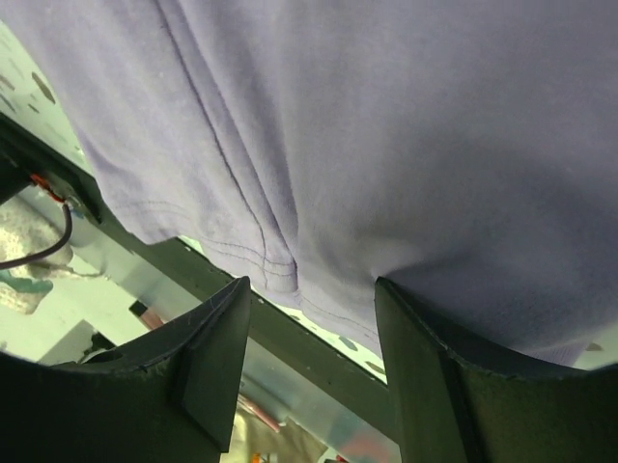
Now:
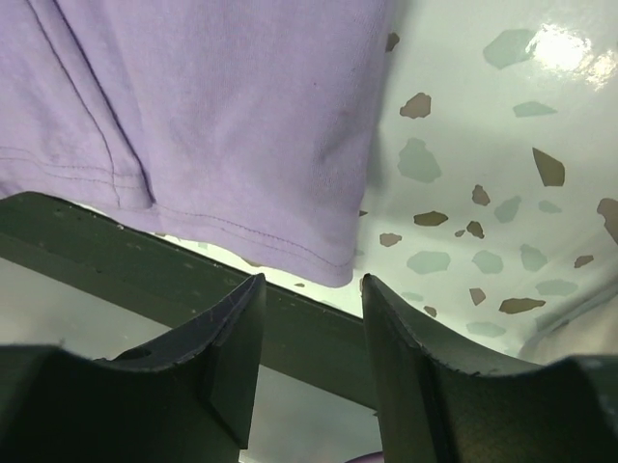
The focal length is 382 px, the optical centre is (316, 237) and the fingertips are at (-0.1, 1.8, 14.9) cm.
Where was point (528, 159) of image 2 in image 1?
out of view
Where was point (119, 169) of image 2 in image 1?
[271, 256]
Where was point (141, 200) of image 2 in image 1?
[288, 286]
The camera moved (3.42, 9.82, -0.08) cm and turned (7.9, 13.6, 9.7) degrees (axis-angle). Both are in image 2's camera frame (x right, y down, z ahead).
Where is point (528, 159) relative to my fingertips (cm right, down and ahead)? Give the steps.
In image 1: out of view, so can't triangulate
Depth by eye ≈ 13.0 cm
Right of the camera = (x - centre x) × depth / focal length = (528 - 316) × 13.0 / 382 = 7.2 cm
Down from the camera = (y - centre y) × depth / focal length = (159 - 237) × 13.0 / 382 = -2.7 cm
Offset = (right, down, depth) - fingertips = (7.2, -2.7, 13.0) - (-0.1, 1.8, 14.9) = (7.3, -4.5, -1.9) cm
Between the fingers? no
